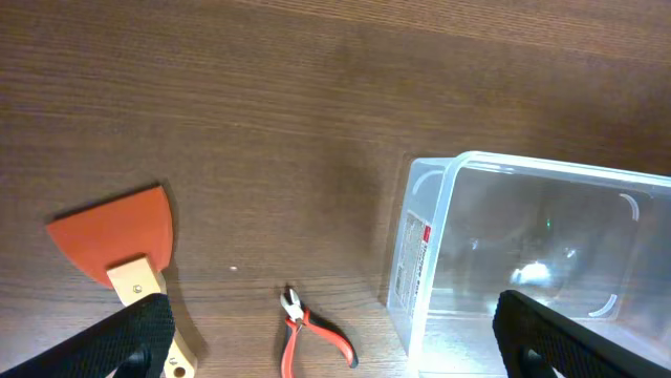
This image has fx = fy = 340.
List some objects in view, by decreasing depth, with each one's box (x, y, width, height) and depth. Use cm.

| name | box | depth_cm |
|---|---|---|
| clear plastic bin | [387, 152, 284, 225] | 38.2 |
| red handled pliers | [280, 289, 79, 89] | 32.9 |
| orange spatula | [47, 187, 150, 191] | 29.3 |

